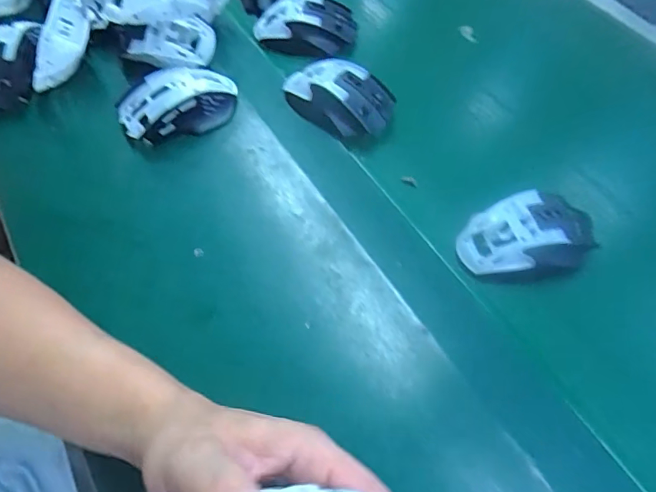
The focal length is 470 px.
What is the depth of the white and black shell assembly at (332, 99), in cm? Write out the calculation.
Opposite edges: (293, 73), (385, 132)
Real span ≈ 10.9 cm
Span in the image = √((385 − 293)² + (132 − 73)²) = 109 px
Depth = focal length × real span / span in the image = 470 × 10.9 / 109 = 47.0 cm
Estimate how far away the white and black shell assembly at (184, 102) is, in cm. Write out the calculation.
Opposite edges: (117, 117), (237, 88)
Real span ≈ 12.2 cm
Span in the image = √((237 − 117)² + (117 − 88)²) = 123 px
Depth = focal length × real span / span in the image = 470 × 12.2 / 123 = 46.6 cm
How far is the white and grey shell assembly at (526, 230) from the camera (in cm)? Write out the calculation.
Opposite edges: (456, 252), (592, 222)
Real span ≈ 11.6 cm
Span in the image = √((592 − 456)² + (252 − 222)²) = 139 px
Depth = focal length × real span / span in the image = 470 × 11.6 / 139 = 39.2 cm
